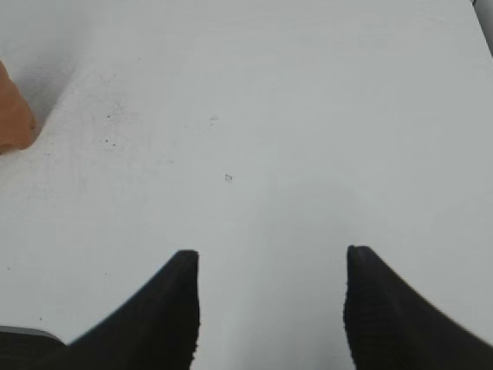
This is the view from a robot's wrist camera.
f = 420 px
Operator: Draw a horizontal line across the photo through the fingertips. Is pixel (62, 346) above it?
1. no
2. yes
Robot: 1.
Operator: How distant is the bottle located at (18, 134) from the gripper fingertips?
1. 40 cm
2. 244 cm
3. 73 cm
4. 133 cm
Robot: 1.
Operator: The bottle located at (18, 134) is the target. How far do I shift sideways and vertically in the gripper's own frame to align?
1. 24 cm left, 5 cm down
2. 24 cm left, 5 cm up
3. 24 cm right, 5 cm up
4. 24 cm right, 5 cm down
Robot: 1.
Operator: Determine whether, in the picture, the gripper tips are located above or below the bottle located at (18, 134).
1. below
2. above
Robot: 1.
